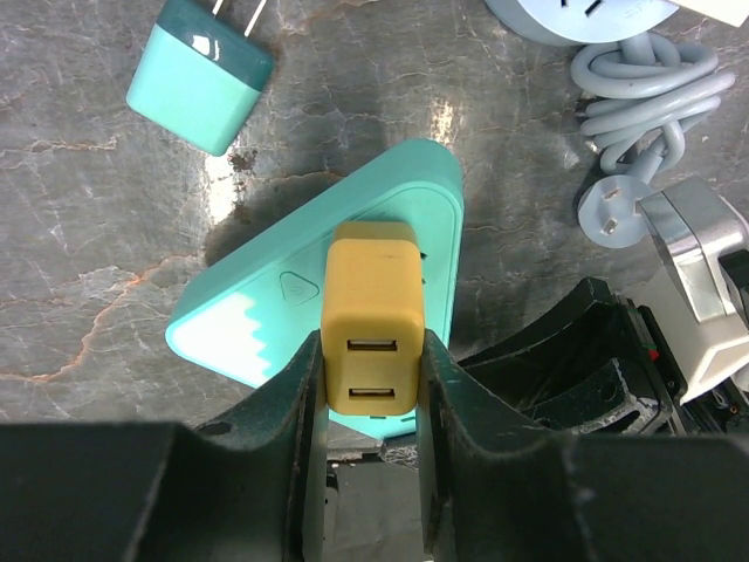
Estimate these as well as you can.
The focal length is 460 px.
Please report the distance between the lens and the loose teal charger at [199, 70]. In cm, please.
16.6
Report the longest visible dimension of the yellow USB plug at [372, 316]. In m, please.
0.058
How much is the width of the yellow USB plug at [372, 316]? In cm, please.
2.6
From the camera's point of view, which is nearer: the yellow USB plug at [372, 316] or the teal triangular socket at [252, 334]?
yellow USB plug
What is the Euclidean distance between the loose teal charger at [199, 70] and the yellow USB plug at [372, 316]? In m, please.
0.118
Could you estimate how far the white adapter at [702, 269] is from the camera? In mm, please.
155
